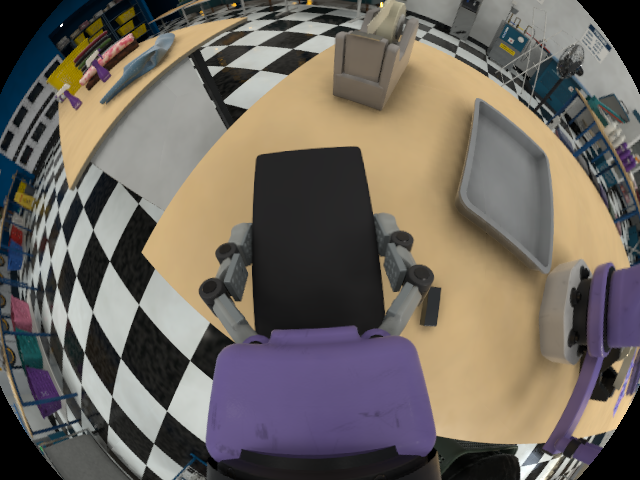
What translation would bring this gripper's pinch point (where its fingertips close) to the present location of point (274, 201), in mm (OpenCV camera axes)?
(-24, -18, -4)

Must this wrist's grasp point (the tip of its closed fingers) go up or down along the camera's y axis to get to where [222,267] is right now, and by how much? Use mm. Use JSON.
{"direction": "down", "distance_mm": 19}

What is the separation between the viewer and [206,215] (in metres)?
0.202

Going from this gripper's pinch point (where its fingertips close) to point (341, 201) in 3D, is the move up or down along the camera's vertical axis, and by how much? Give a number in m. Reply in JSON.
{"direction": "up", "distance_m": 0.018}

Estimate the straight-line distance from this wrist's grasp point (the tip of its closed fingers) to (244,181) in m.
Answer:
0.124

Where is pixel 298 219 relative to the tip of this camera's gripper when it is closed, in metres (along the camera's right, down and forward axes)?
(-0.008, -0.007, -0.007)

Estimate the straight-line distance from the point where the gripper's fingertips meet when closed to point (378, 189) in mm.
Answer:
107

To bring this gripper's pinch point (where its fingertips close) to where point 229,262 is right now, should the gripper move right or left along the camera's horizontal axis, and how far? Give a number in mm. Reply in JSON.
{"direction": "left", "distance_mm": 42}

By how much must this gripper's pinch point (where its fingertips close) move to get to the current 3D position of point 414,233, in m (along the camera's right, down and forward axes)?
(0.095, -0.001, 0.061)

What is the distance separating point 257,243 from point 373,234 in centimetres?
6.7

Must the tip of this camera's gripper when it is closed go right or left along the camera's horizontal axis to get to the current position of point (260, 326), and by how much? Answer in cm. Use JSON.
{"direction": "left", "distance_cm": 2.9}

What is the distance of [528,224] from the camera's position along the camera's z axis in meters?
0.185

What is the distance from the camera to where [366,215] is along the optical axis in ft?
0.402

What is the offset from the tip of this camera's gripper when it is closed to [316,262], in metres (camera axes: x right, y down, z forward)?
(0.002, 0.018, -0.014)

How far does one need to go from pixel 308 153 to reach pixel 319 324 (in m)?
0.107

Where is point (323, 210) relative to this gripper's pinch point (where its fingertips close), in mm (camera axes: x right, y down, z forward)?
(6, -12, -6)

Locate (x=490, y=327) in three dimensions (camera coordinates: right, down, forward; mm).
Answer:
(184, 94, 162)

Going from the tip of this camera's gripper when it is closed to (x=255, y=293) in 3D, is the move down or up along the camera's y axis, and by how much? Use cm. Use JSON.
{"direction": "down", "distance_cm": 3.5}

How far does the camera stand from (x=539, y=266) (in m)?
0.146

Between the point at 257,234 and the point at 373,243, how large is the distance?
6.8 cm
